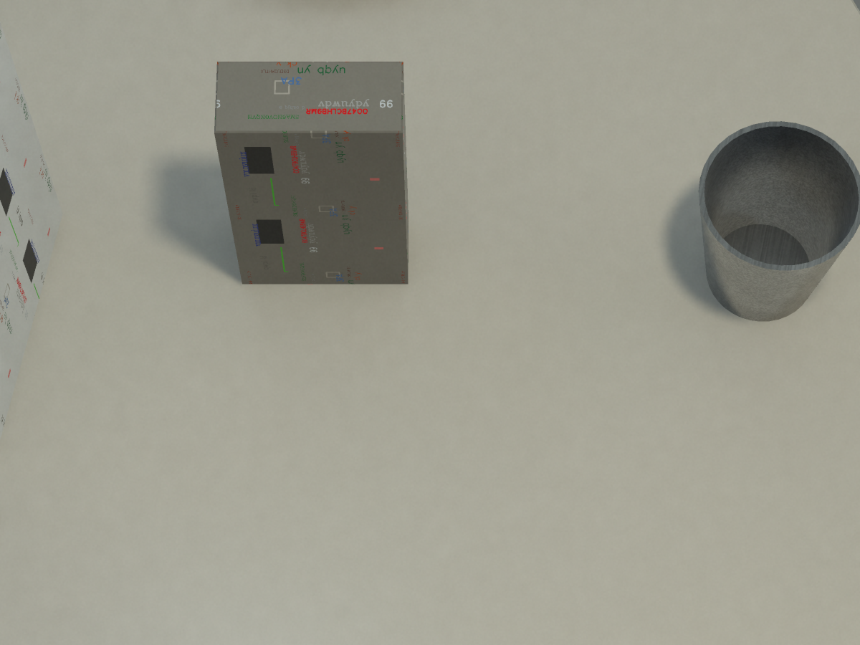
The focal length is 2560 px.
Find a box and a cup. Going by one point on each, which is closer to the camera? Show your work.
Box: pixel (314, 170), depth ~ 130.9 cm
Cup: pixel (775, 216), depth ~ 144.3 cm
Comparison: 130.9 < 144.3
Closer to the camera: box
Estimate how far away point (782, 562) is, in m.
1.379
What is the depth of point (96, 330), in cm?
143.4
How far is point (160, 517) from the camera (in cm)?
139.1
